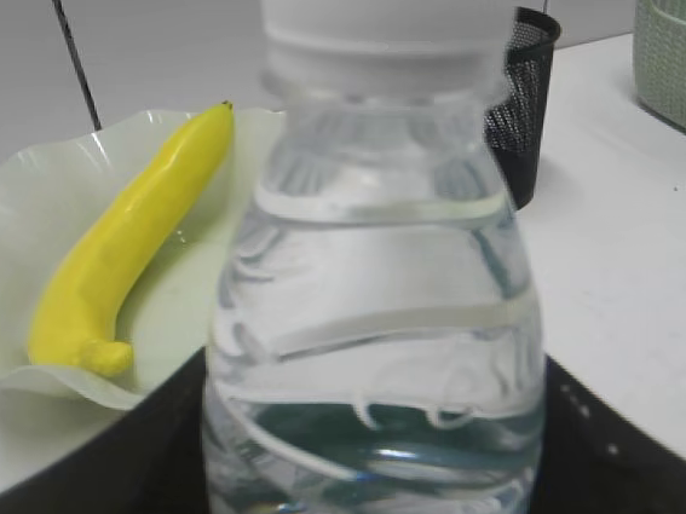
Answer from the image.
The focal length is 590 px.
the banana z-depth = 0.294 m
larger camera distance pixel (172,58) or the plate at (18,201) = Pixel (172,58)
